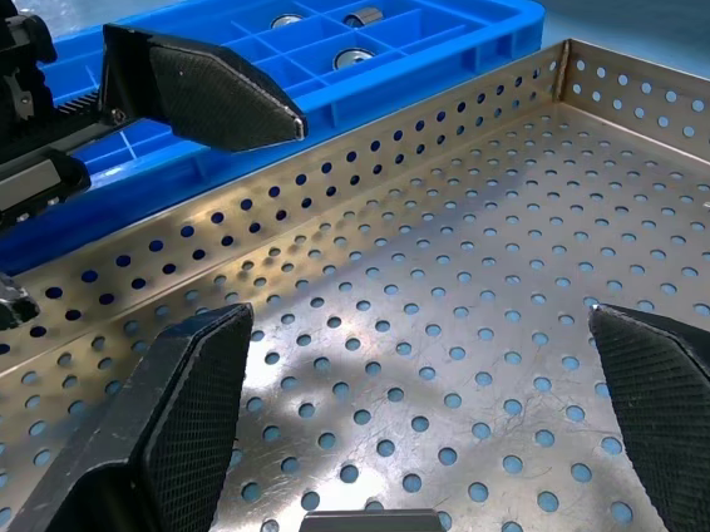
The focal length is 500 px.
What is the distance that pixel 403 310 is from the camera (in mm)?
209

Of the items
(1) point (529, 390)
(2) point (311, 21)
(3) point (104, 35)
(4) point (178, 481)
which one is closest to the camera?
(4) point (178, 481)

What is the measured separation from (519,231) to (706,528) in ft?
0.586

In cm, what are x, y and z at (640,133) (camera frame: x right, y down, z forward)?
(16.2, -7.5, 27.6)

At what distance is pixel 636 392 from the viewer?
0.085 metres

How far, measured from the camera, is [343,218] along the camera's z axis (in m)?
0.256

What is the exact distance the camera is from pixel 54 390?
0.196 metres

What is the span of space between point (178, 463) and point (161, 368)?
0.014 m

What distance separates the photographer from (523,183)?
0.847 feet

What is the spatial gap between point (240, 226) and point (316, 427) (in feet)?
0.337

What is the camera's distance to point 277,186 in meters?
0.233

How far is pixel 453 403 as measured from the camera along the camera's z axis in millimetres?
177

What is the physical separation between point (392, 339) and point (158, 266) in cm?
10.7

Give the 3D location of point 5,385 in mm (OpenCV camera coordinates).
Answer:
(-140, 48, 199)

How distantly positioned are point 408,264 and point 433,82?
104 millimetres

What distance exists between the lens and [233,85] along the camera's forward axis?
13.3 centimetres

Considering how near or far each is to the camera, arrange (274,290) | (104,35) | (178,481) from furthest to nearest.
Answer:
(274,290) > (104,35) > (178,481)

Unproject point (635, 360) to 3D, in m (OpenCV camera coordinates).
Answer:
(0.050, 0.017, 0.086)

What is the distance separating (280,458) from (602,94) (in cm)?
26.4

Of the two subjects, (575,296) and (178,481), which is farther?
(575,296)

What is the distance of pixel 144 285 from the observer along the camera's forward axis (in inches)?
8.62

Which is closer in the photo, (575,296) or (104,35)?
(104,35)

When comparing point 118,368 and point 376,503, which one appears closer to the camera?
point 376,503
